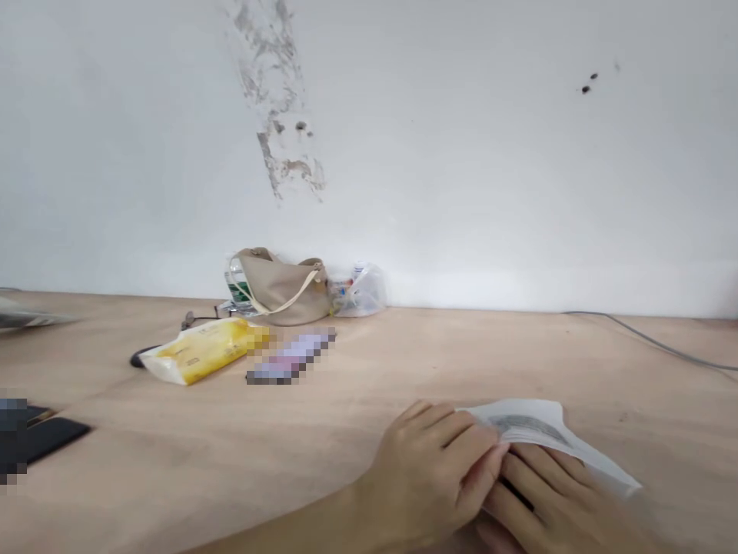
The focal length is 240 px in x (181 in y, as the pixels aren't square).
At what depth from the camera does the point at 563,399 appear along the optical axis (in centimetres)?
27.9

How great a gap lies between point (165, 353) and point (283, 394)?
0.217 metres

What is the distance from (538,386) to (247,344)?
20.46 inches

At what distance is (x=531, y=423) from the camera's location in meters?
0.185

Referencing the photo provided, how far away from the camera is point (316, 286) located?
1.993 ft

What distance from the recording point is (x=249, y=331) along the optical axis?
0.550m

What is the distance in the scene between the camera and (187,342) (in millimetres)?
492

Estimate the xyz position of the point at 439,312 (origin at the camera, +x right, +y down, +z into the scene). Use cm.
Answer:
(19.1, 12.8, 63.2)

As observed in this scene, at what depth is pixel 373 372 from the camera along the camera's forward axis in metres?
0.407

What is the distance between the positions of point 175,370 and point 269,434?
0.226m

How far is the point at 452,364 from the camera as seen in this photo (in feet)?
1.289

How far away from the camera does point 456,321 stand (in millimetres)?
552

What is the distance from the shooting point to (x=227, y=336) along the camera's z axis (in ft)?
1.722

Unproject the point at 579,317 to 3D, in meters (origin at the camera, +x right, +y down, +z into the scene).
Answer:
(0.495, 0.130, 0.475)

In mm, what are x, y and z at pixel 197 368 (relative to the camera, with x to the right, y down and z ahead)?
(-263, 195, 466)
